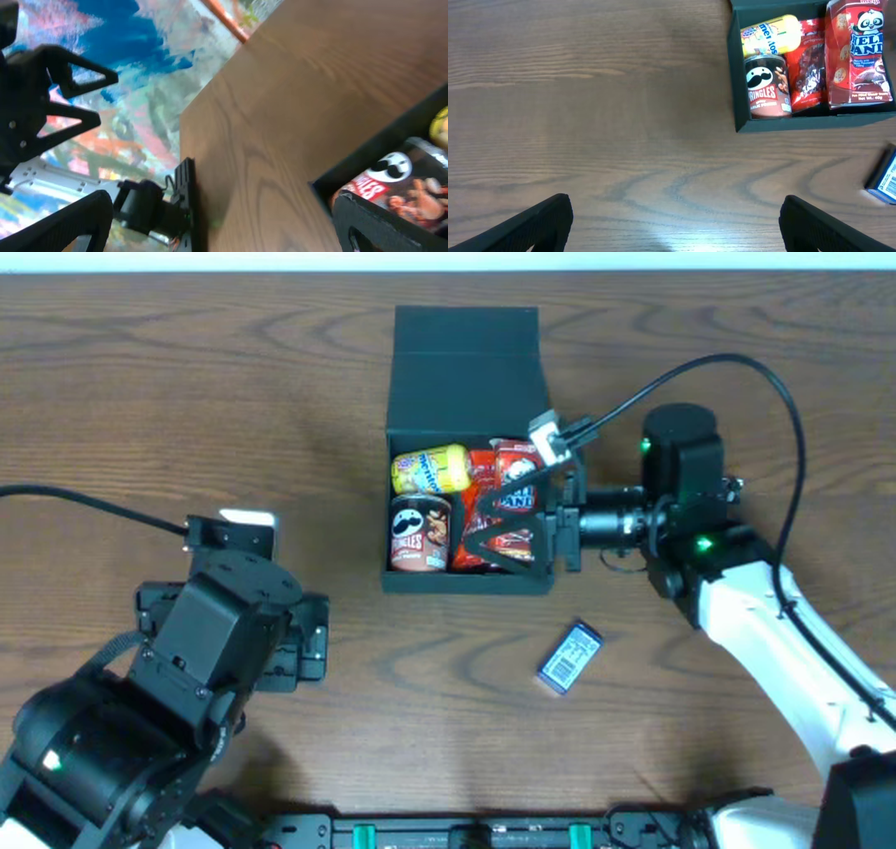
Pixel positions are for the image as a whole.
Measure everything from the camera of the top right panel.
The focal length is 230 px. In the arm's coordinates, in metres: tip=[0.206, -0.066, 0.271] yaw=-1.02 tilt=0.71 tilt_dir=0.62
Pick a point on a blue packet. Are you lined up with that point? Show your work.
Blue packet: pixel (885, 175)
Where the gripper would land if lowered straight down: (683, 190)
Error right in the picture ~ 0.297 m
Error up in the picture ~ 0.024 m
Picture right, in the arm's axes = (cos(yaw), sin(yaw)) = (cos(-1.02), sin(-1.02)) = (0.523, -0.852)
Picture up, in the arm's axes = (-sin(yaw), cos(yaw)) = (0.852, 0.523)
Move = error right * picture right + error up * picture up = 0.297 * (0.523, -0.852) + 0.024 * (0.852, 0.523) = (0.176, -0.240) m
Target = tip + move = (0.206, -0.066) + (0.176, -0.240) = (0.382, -0.306) m
Distance to move = sqrt(0.176**2 + (-0.240)**2) = 0.298 m
Lined up (within 0.02 m)? 0.298 >= 0.02, so no
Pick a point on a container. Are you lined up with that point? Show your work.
Container: pixel (739, 84)
Where the gripper would land if lowered straight down: (683, 190)
Error right in the picture ~ 0.087 m
Error up in the picture ~ 0.161 m
Picture right, in the arm's axes = (cos(yaw), sin(yaw)) = (cos(-1.02), sin(-1.02)) = (0.523, -0.852)
Picture up, in the arm's axes = (-sin(yaw), cos(yaw)) = (0.852, 0.523)
Move = error right * picture right + error up * picture up = 0.087 * (0.523, -0.852) + 0.161 * (0.852, 0.523) = (0.183, 0.010) m
Target = tip + move = (0.206, -0.066) + (0.183, 0.010) = (0.389, -0.056) m
Distance to move = sqrt(0.183**2 + 0.010**2) = 0.183 m
Lined up (within 0.02 m)? 0.183 >= 0.02, so no
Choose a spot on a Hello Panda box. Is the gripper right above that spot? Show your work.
Hello Panda box: pixel (861, 56)
Where the gripper would land if lowered straight down: (683, 190)
Error right in the picture ~ 0.231 m
Error up in the picture ~ 0.169 m
Picture right, in the arm's axes = (cos(yaw), sin(yaw)) = (cos(-1.02), sin(-1.02)) = (0.523, -0.852)
Picture up, in the arm's axes = (-sin(yaw), cos(yaw)) = (0.852, 0.523)
Move = error right * picture right + error up * picture up = 0.231 * (0.523, -0.852) + 0.169 * (0.852, 0.523) = (0.265, -0.108) m
Target = tip + move = (0.206, -0.066) + (0.265, -0.108) = (0.471, -0.174) m
Distance to move = sqrt(0.265**2 + (-0.108)**2) = 0.286 m
Lined up (within 0.02 m)? 0.286 >= 0.02, so no
